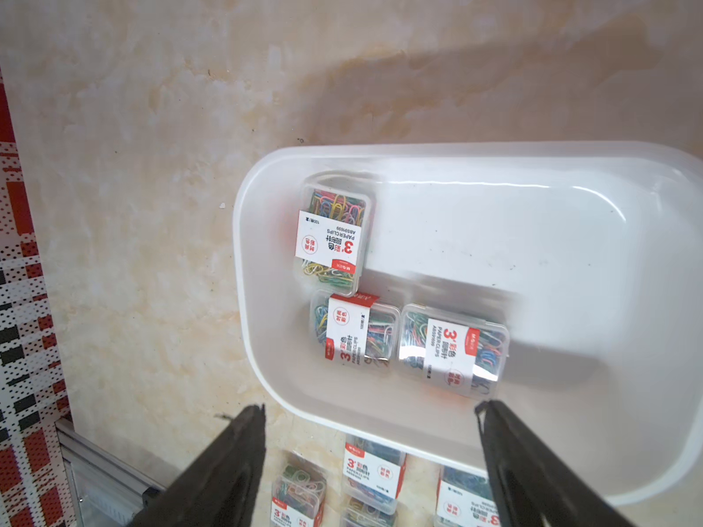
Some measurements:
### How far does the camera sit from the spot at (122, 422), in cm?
45

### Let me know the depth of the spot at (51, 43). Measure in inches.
13

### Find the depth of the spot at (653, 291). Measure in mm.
147

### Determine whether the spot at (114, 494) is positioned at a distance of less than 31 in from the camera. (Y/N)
Y.

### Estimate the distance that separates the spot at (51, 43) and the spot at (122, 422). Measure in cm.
44

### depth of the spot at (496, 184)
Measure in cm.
18

